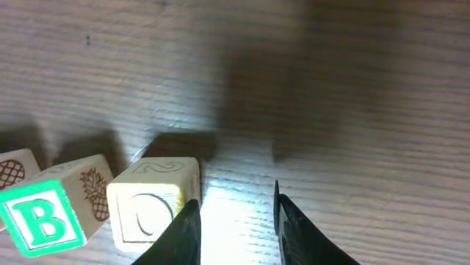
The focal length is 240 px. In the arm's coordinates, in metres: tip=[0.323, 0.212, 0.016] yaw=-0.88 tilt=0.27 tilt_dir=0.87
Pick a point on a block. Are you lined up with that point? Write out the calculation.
Block: at (150, 191)
Going straight down, the gripper lands at: (234, 193)
Gap right in the image ≈ -0.030 m
Gap up in the image ≈ 0.012 m
Image right, in the arm's axes = (cos(yaw), sin(yaw)) = (cos(-0.88), sin(-0.88)) = (0.637, -0.771)
Image up, in the arm's axes = (-sin(yaw), cos(yaw)) = (0.771, 0.637)
Move = gap right × image right + gap up × image up = -0.030 × (0.637, -0.771) + 0.012 × (0.771, 0.637) = (-0.010, 0.031) m
Target = tip + move = (0.323, 0.212) + (-0.010, 0.031) = (0.313, 0.243) m
Distance to move = √((-0.010)² + 0.031²) = 0.033 m
Lined up (within 0.02 m)? 0.033 ≥ 0.02, so no
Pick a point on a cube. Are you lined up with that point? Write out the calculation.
Cube: at (18, 165)
Going straight down, the gripper lands at: (234, 193)
Gap right in the image ≈ -0.102 m
Gap up in the image ≈ 0.015 m
Image right, in the arm's axes = (cos(yaw), sin(yaw)) = (cos(-0.88), sin(-0.88)) = (0.637, -0.771)
Image up, in the arm's axes = (-sin(yaw), cos(yaw)) = (0.771, 0.637)
Move = gap right × image right + gap up × image up = -0.102 × (0.637, -0.771) + 0.015 × (0.771, 0.637) = (-0.053, 0.088) m
Target = tip + move = (0.323, 0.212) + (-0.053, 0.088) = (0.270, 0.300) m
Distance to move = √((-0.053)² + 0.088²) = 0.103 m
Lined up (within 0.02 m)? 0.103 ≥ 0.02, so no
